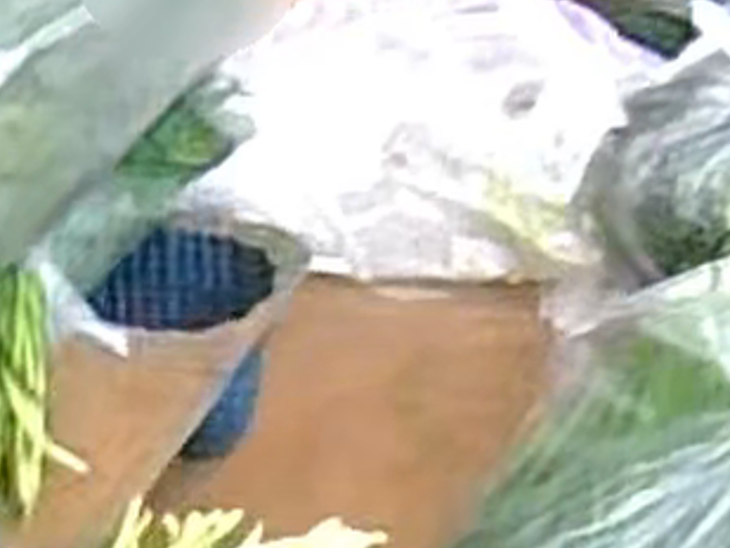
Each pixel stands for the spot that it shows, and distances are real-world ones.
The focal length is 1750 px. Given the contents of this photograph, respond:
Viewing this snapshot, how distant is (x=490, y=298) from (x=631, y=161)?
0.562 ft

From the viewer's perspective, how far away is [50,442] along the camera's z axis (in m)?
1.050

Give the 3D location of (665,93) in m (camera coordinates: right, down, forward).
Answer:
(0.259, -0.156, 1.518)

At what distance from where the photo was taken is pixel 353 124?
154.6 cm

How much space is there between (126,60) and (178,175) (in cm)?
18.7

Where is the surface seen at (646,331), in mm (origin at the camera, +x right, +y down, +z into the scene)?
(178, 37, 1109)

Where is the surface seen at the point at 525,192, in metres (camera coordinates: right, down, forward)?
(0.134, -0.068, 1.465)

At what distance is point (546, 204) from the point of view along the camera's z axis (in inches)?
57.30

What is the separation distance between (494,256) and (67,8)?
1.818 feet

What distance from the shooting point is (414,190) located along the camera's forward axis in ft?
4.960

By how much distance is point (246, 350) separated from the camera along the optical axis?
1197mm

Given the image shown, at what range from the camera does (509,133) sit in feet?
4.824

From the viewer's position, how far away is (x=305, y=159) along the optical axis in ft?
5.039

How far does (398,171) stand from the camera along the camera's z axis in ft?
4.996

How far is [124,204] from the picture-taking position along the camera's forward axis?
1283 millimetres
